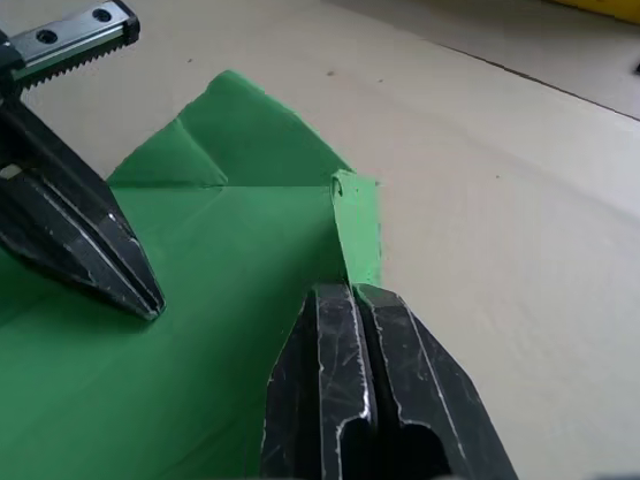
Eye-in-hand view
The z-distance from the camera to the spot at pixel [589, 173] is 6in.
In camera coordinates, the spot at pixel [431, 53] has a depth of 8in.
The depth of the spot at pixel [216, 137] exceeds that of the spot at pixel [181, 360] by 2in.
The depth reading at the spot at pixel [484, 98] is 7in.
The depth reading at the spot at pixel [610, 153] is 6in.
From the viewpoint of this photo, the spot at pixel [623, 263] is 5in away.
